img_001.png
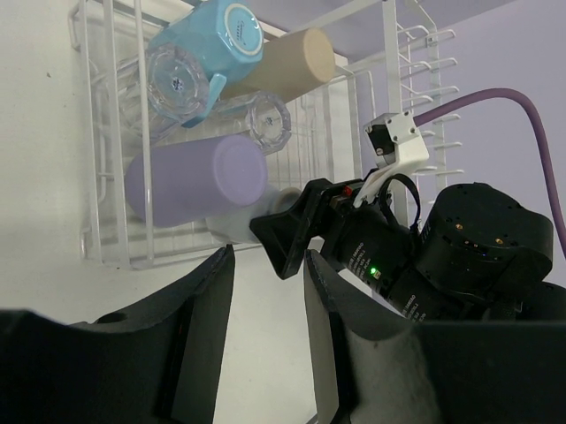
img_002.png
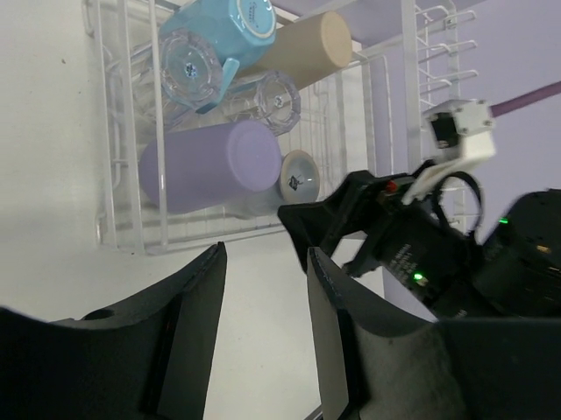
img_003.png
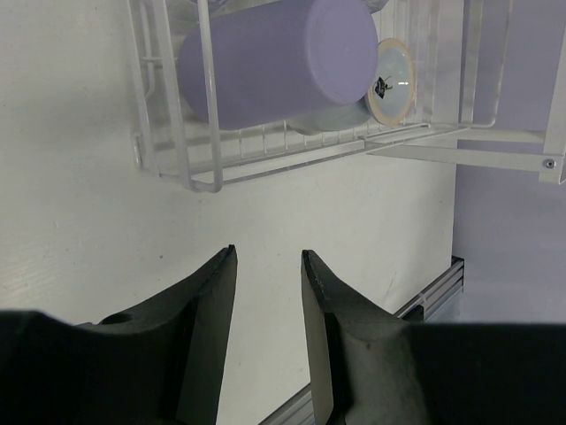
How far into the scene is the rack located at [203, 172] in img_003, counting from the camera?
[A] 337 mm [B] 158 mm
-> [A] 337 mm
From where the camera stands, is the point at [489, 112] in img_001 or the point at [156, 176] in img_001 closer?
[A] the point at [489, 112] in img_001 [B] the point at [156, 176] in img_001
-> [B] the point at [156, 176] in img_001
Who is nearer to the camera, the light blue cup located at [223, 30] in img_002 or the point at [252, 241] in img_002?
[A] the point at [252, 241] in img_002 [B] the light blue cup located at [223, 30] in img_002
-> [B] the light blue cup located at [223, 30] in img_002
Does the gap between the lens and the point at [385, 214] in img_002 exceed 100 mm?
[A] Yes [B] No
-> [A] Yes
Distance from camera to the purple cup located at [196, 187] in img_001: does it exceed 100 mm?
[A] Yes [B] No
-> [A] Yes
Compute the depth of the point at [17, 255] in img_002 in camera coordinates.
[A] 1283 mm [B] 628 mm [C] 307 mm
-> [C] 307 mm
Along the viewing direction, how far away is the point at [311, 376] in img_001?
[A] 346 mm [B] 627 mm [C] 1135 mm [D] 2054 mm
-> [B] 627 mm
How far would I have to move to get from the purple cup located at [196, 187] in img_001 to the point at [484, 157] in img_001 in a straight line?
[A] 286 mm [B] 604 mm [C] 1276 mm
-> [B] 604 mm
